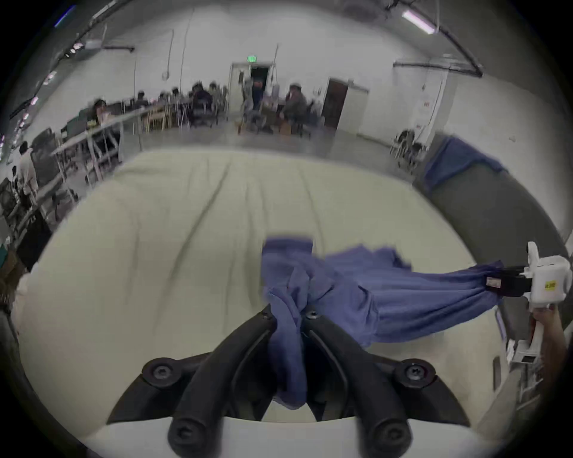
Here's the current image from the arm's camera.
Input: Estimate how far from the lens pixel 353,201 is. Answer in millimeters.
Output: 640
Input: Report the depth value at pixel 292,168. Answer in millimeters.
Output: 777
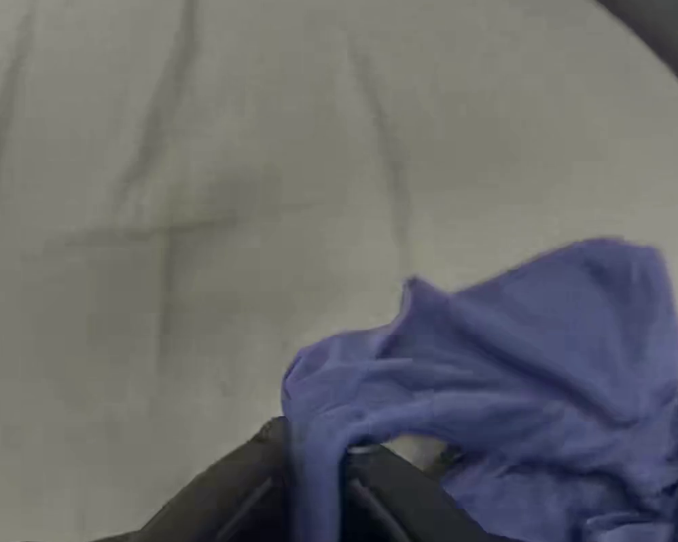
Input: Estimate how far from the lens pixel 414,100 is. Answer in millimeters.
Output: 294
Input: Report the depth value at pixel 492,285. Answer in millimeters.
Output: 219
